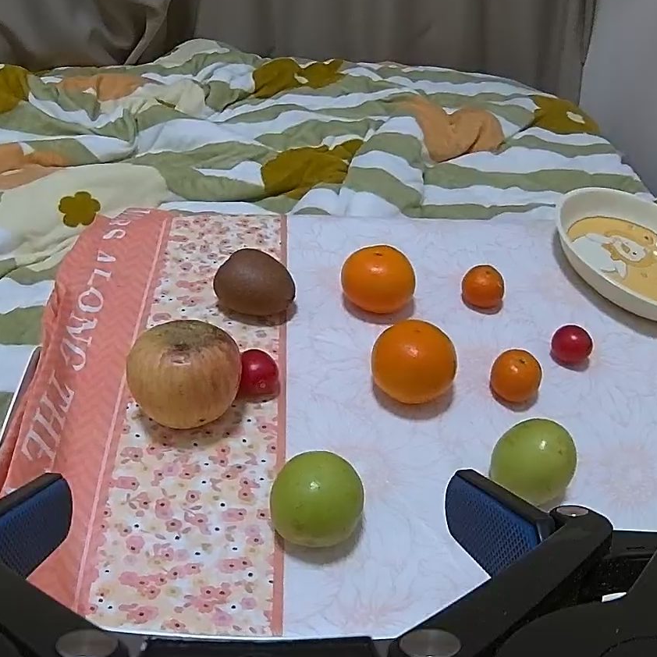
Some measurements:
**Question:** Set the gripper width for the round pale-green fruit at <319, 493>: how wide is it, in millimeters? A rough figure will do. Tell me briefly.
**Answer:** 50 millimetres, roughly.

**Question:** How far is the round pale-green fruit at <319, 493> from where the picture was taken, in millimeters? A rough figure will do. Tell me briefly.
**Answer:** 293 millimetres.

